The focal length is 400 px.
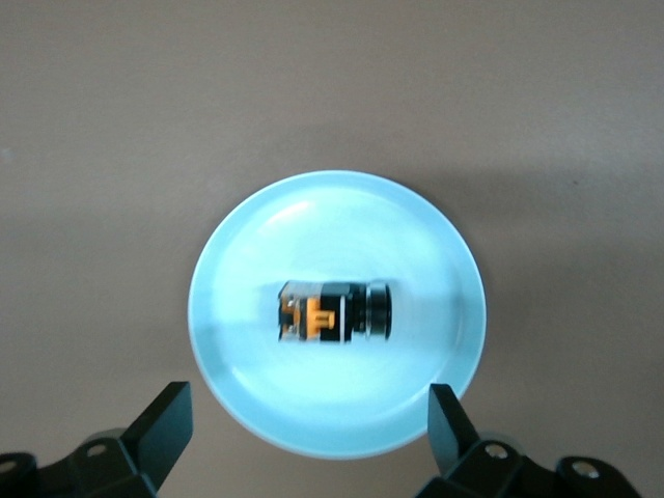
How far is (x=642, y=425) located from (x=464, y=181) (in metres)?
0.205

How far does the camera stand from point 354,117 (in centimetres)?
24.8

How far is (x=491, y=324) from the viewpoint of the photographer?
10.35 inches

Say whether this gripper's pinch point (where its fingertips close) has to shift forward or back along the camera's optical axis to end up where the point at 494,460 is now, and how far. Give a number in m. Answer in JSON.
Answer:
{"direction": "back", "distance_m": 0.063}

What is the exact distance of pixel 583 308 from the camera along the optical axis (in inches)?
10.16

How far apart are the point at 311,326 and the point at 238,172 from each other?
10.8 centimetres

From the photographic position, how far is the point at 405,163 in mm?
250

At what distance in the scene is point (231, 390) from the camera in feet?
0.870

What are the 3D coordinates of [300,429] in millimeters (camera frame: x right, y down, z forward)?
(-24, 118, 270)

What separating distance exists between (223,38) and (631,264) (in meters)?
0.291

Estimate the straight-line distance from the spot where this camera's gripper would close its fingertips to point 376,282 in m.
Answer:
0.104

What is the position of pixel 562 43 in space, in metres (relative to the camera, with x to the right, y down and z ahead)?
(0.134, -0.124, 0.235)

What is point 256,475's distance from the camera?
288 millimetres

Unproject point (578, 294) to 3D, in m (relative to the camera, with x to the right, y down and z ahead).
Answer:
(0.156, 0.026, 0.257)

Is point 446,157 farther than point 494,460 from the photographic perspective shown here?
Yes

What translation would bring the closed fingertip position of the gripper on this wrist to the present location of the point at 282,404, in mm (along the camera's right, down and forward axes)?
(-25, 40, 107)

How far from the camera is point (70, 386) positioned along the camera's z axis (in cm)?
28.5

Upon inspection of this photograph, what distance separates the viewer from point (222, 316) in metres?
0.261

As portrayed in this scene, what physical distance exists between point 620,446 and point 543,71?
0.252m

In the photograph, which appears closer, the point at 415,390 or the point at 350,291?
the point at 350,291

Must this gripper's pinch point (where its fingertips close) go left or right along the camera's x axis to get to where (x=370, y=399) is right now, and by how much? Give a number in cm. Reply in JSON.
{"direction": "right", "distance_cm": 3.4}

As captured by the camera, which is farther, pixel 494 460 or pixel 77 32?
pixel 77 32

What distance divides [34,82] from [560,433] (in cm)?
41.6

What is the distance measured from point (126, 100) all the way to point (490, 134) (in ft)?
0.752

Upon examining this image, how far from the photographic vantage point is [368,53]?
9.52 inches
